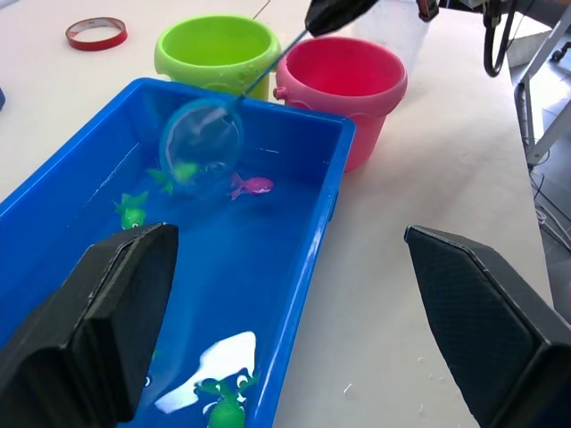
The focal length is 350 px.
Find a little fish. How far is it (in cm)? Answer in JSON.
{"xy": [254, 186], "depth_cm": 27.8}
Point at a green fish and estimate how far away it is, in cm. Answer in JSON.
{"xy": [134, 216], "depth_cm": 26.0}
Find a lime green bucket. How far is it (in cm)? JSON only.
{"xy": [217, 53], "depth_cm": 33.2}
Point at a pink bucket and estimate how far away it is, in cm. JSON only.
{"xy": [342, 76], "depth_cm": 31.4}
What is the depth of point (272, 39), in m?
0.29
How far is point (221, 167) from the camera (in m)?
0.26
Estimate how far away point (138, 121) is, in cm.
27.1
